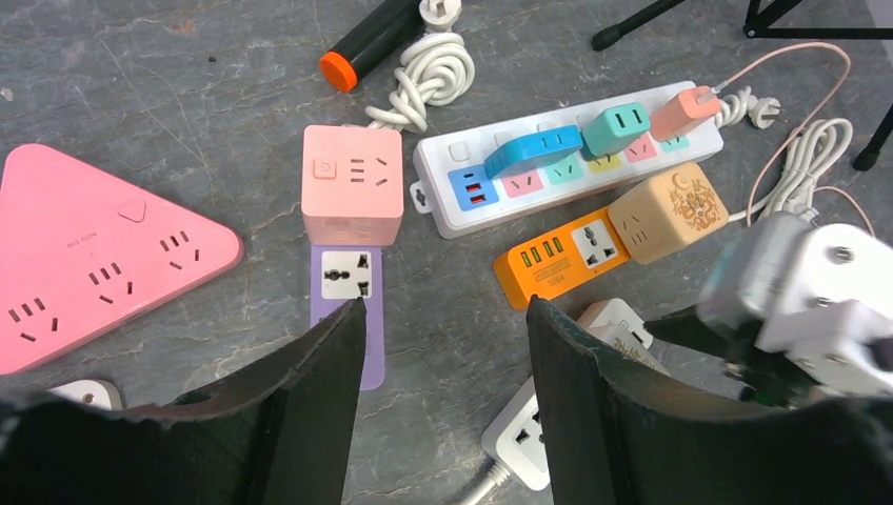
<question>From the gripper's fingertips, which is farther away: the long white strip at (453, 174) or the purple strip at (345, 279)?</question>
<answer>the long white strip</answer>
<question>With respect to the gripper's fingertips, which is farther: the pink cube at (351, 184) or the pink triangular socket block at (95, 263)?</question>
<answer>the pink triangular socket block</answer>
